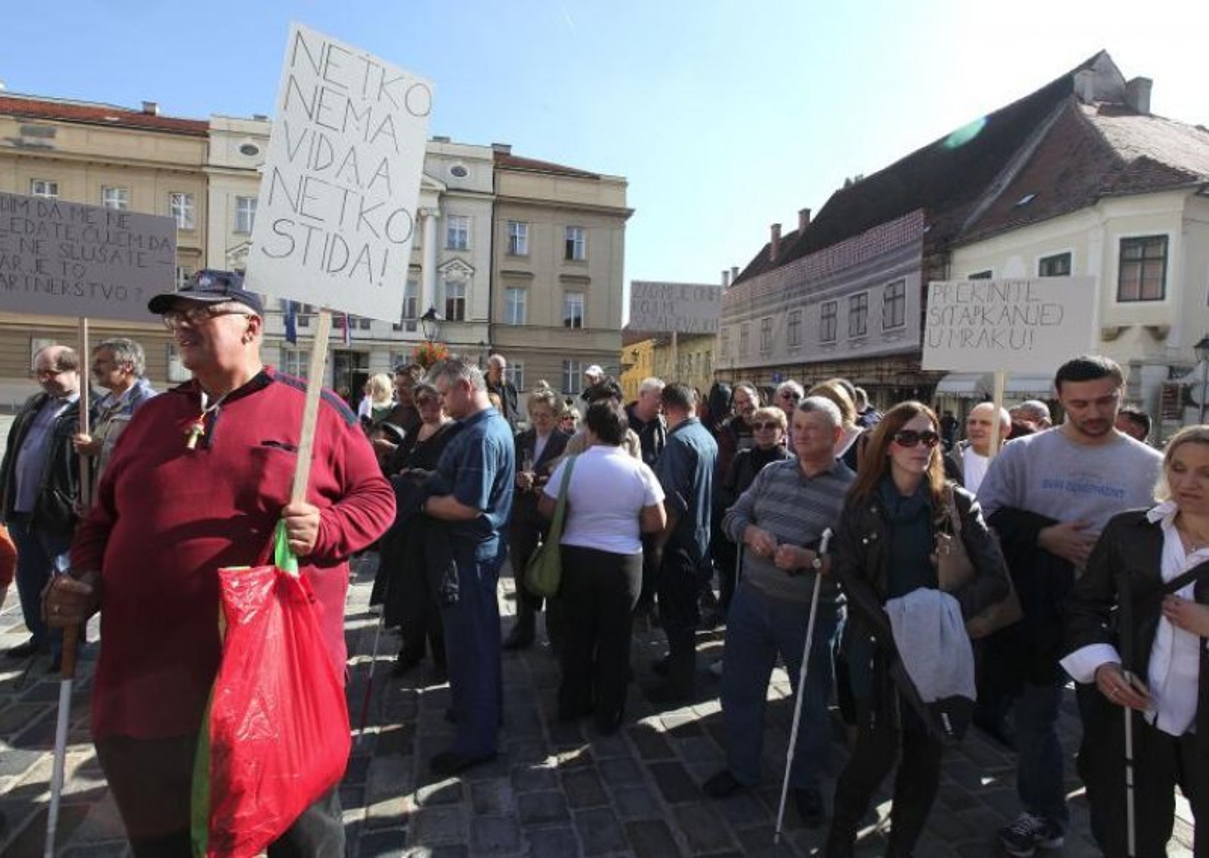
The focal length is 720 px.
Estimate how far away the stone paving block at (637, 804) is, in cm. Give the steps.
Opposite edges: (618, 808), (663, 808)
True span: about 19.9 cm
Span in pixels = 663 - 618 = 45 px
Distance = focal length * true span / span in pixels = 720 * 19.9 / 45 = 318.4 cm
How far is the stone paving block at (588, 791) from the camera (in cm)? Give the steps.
Opposite edges: (565, 793), (607, 794)
True span: about 18.6 cm
Span in pixels = sqrt((607 - 565)^2 + (794 - 793)^2) = 42 px
Distance = focal length * true span / span in pixels = 720 * 18.6 / 42 = 318.9 cm
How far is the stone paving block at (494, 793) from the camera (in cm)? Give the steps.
Opposite edges: (471, 795), (514, 795)
True span: about 18.7 cm
Span in pixels = 514 - 471 = 43 px
Distance = focal length * true span / span in pixels = 720 * 18.7 / 43 = 313.1 cm
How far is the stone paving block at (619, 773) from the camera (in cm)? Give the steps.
Opposite edges: (599, 772), (640, 772)
True span: about 19.3 cm
Span in pixels = 640 - 599 = 41 px
Distance = focal length * true span / span in pixels = 720 * 19.3 / 41 = 338.9 cm
